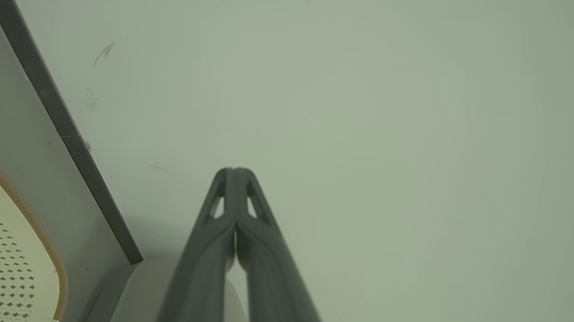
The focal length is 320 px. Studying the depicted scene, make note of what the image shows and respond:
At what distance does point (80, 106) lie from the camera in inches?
21.76

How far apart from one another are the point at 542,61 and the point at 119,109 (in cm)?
70.7

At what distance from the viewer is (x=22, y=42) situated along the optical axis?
461 millimetres

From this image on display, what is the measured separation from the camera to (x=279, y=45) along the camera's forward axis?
49.3cm

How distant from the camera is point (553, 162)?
60.6cm

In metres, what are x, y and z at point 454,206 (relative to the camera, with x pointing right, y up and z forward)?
(0.338, -0.091, 0.691)

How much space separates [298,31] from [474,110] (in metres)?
0.324

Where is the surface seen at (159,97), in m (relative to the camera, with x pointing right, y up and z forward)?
(-0.232, 0.117, 0.543)

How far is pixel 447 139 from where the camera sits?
596mm

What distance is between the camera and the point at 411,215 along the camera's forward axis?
717mm

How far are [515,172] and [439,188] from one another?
0.427ft

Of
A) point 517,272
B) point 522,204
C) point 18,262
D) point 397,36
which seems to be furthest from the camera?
point 517,272

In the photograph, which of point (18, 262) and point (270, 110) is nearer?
point (18, 262)

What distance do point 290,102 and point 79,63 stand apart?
0.386 metres

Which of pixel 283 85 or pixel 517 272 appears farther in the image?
pixel 517 272

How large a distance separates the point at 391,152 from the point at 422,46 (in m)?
0.205

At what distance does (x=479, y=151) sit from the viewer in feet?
1.992

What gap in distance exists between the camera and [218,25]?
0.468m

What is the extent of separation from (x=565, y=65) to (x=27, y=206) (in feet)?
2.558

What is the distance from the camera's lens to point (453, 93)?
540 mm

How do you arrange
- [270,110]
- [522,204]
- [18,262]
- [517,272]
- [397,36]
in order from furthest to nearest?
[517,272], [522,204], [270,110], [397,36], [18,262]

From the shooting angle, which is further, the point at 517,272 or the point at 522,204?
the point at 517,272

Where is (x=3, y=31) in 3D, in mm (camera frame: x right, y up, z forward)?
(-480, 220, 440)
